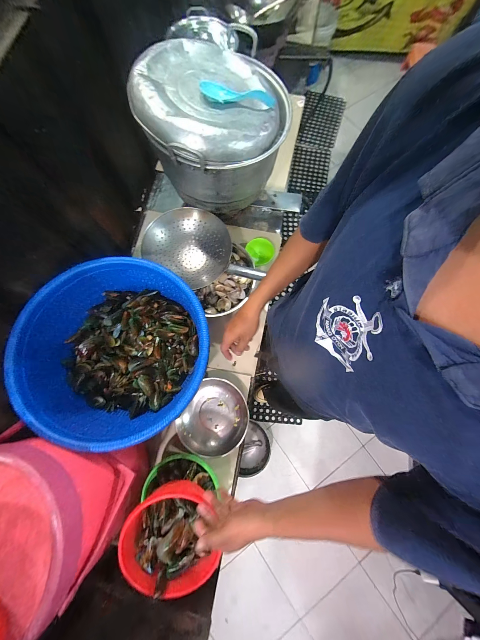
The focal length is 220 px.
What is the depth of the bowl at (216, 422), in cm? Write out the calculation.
Opposite edges: (236, 386), (191, 453)
Actual size ≈ 27.6 cm
Apparent size = √((236 - 191)² + (453 - 386)²) = 81 px
Depth = focal length × actual size / apparent size = 220 × 27.6 / 81 = 75.0 cm
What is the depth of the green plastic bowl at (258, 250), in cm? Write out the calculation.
Opposite edges: (254, 238), (268, 263)
Actual size ≈ 11.8 cm
Apparent size = √((268 - 254)² + (263 - 238)²) = 29 px
Depth = focal length × actual size / apparent size = 220 × 11.8 / 29 = 89.5 cm
